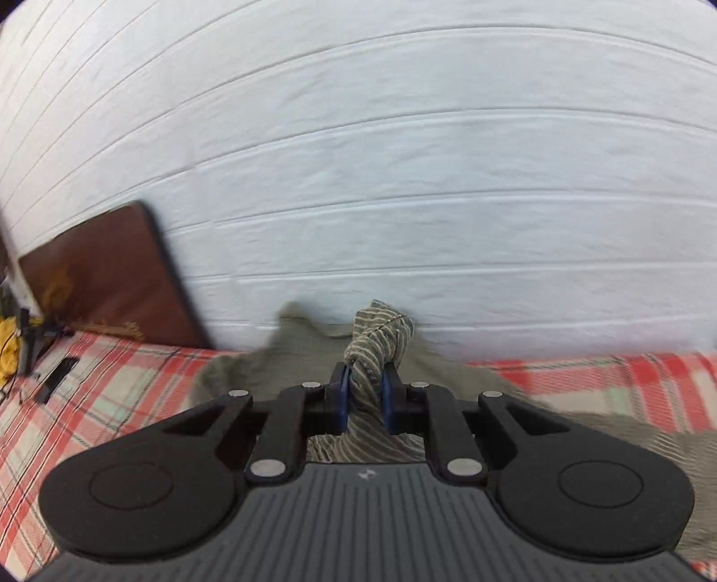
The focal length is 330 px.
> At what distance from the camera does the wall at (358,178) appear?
Depth: 30.1 cm.
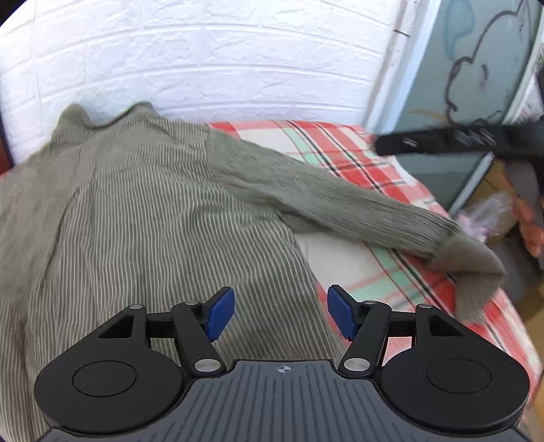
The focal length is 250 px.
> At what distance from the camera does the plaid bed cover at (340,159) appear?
Depth: 38.0 cm.
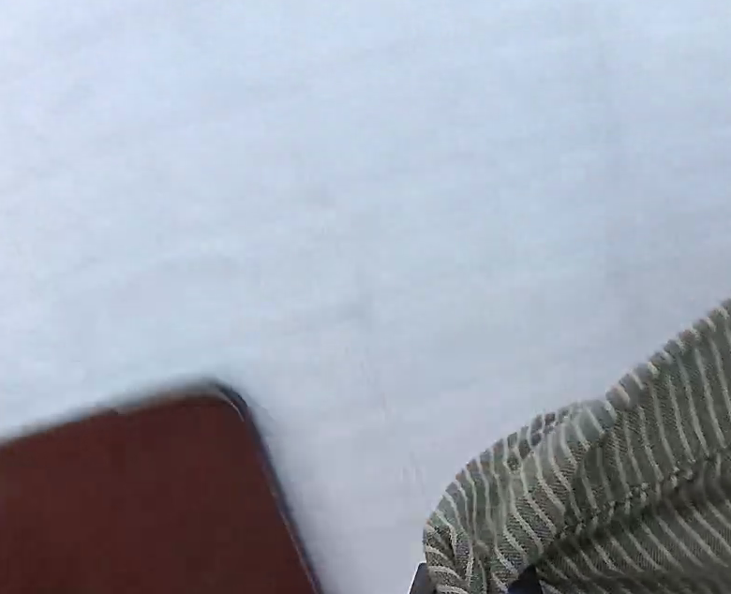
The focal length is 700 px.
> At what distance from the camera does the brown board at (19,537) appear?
Depth: 49.9 cm.
